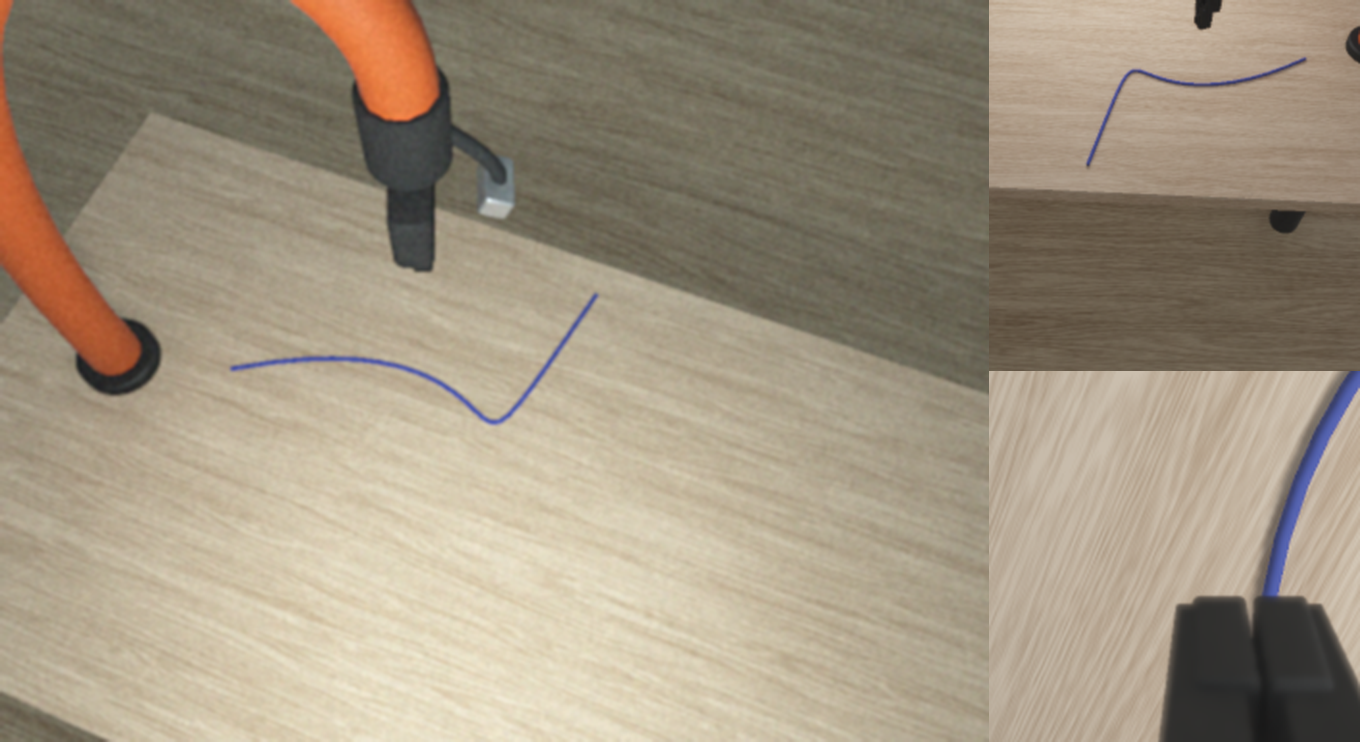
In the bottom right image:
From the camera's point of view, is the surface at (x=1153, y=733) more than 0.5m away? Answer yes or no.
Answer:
no
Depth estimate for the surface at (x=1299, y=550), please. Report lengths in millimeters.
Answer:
300mm
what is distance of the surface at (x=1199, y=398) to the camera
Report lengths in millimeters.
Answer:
274mm
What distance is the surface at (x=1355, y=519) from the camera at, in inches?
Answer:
11.6in
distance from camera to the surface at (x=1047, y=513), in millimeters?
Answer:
294mm
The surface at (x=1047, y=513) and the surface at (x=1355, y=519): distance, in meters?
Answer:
0.116m
